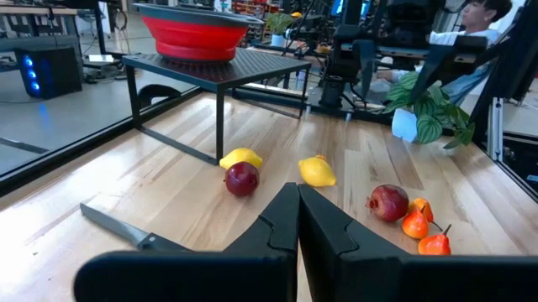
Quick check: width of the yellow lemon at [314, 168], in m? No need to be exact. I'd estimate 0.05 m.
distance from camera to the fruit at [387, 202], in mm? About 356 mm from the camera.
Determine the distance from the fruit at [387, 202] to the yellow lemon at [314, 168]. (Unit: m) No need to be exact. Estimated: 0.11 m.
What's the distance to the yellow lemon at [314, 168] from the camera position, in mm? Maybe 415 mm.
